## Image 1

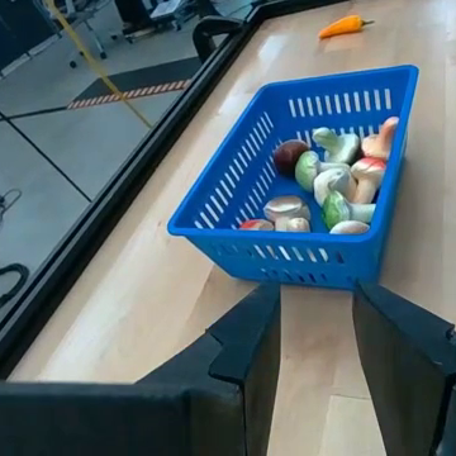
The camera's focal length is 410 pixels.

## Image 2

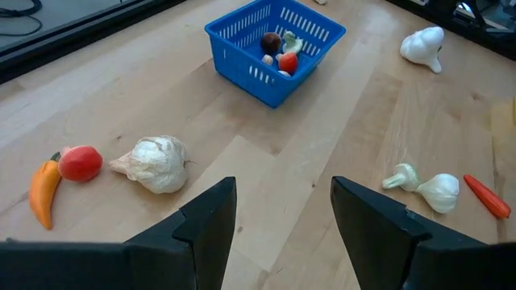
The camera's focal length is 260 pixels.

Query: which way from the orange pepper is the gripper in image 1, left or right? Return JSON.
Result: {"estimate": "left"}
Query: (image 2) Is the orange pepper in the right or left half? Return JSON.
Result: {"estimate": "left"}
